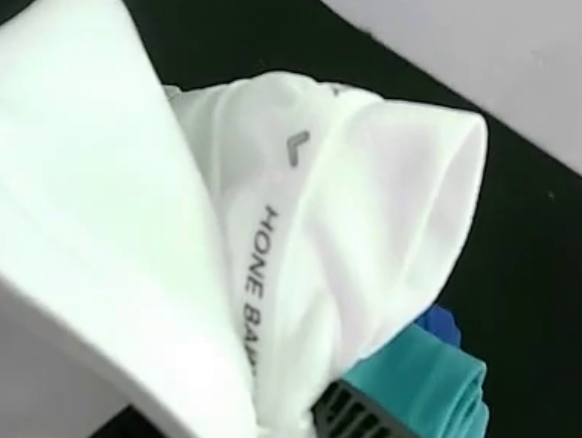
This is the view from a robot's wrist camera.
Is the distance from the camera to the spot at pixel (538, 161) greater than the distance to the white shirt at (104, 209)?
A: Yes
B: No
A
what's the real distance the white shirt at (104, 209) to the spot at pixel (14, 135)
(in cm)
1.7 cm
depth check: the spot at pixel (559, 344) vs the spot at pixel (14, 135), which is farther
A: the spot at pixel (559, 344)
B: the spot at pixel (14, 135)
A
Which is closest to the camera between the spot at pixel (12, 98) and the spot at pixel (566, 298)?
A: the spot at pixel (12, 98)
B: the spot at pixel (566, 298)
A
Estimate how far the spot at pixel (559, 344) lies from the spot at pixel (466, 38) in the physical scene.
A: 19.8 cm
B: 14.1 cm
A
